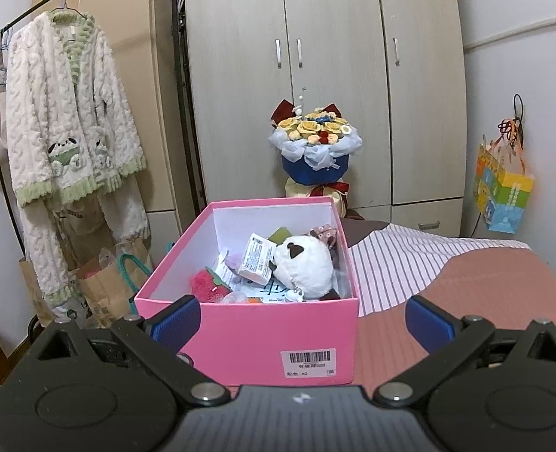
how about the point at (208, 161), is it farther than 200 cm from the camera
no
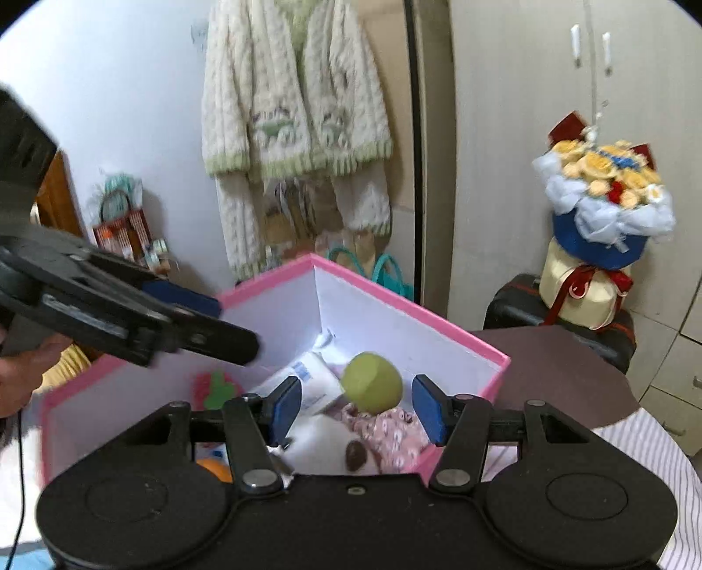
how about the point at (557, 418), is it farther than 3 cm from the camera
yes
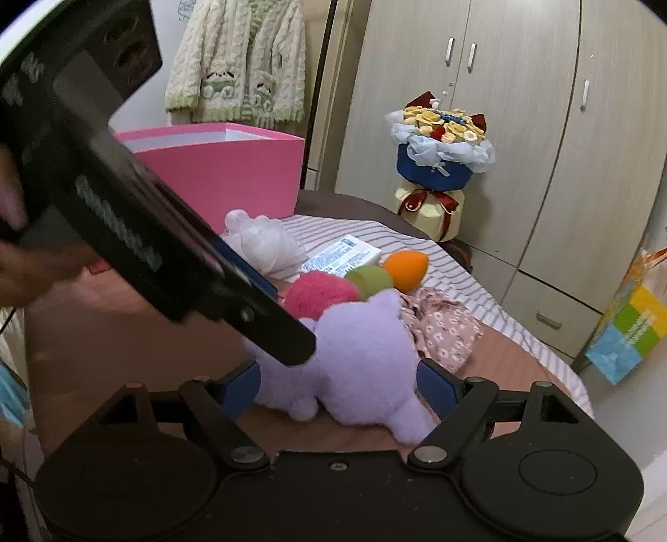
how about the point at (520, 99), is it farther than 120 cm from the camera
no
